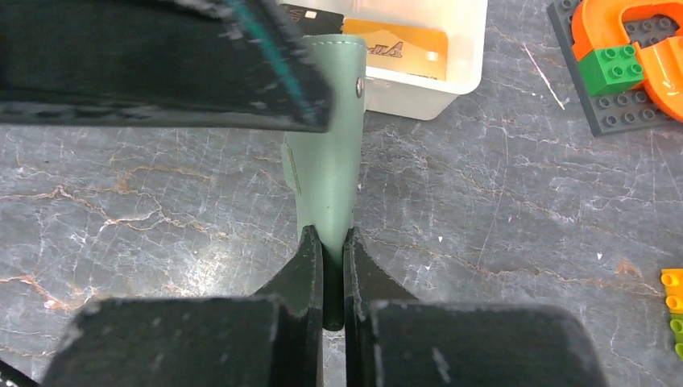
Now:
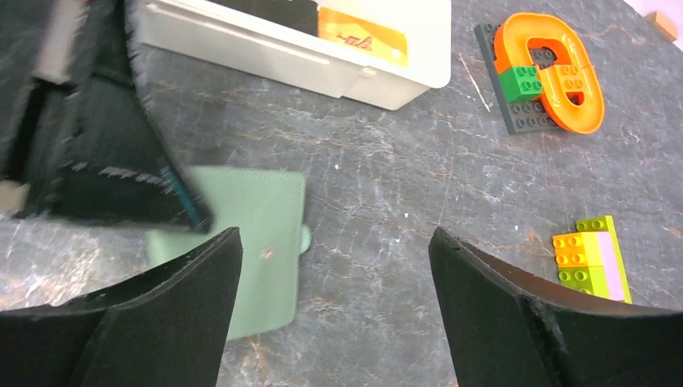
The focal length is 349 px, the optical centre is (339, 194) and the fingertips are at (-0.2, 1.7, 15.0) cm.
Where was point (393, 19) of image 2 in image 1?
[429, 18]
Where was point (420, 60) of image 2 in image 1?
[456, 61]
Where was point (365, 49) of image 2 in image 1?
[393, 57]
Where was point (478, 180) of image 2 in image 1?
[543, 196]
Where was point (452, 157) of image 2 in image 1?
[505, 170]
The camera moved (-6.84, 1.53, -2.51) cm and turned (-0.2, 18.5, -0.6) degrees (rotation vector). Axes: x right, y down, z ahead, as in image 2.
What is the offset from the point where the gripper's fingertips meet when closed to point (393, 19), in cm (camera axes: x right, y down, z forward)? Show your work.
Same point in image 1: (429, 18)
Lens distortion: small
With the camera's turn undone = (429, 18) rotated by (0.2, -18.5, 0.6) degrees = (316, 22)
Shift in x = 316 − 393 = -77 px
Pixels from centre = 316 − 339 = -23 px
Depth = (focal length × move right − pixels from centre × move ahead) / shift = (349 × (-6.84) − (-23) × (-2.51)) / (-77) = (-2387.16 − 57.73) / (-77) = -2444.89 / (-77) = 31.8 cm
Right of the camera = (x − centre x) × depth / focal length = (393 − 339) × 31.8 / 349 = 4.9 cm
Down from the camera = (y − centre y) × depth / focal length = (19 − 194) × 31.8 / 349 = -15.9 cm
Offset = (right, down, depth) − fingertips = (4.9, -15.9, 31.8) − (-0.2, 1.7, 15.0) = (5.1, -17.6, 16.8) cm
Would the fingertips close on that exact spot? no
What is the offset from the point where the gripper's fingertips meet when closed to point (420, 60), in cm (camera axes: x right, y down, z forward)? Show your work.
Same point in image 1: (456, 61)
Lens distortion: small
With the camera's turn undone = (456, 61) rotated by (0.2, -18.5, 0.6) degrees = (341, 67)
Shift in x = 341 − 420 = -79 px
Pixels from centre = 341 − 339 = 2 px
Depth = (focal length × move right − pixels from centre × move ahead) / shift = (349 × (-6.84) − 2 × (-2.51)) / (-79) = (-2387.16 − (-5.02)) / (-79) = -2382.14 / (-79) = 30.2 cm
Right of the camera = (x − centre x) × depth / focal length = (420 − 339) × 30.2 / 349 = 7.0 cm
Down from the camera = (y − centre y) × depth / focal length = (60 − 194) × 30.2 / 349 = -11.6 cm
Offset = (right, down, depth) − fingertips = (7.0, -11.6, 30.2) − (-0.2, 1.7, 15.0) = (7.2, -13.3, 15.2) cm
Would the fingertips close on that exact spot? no
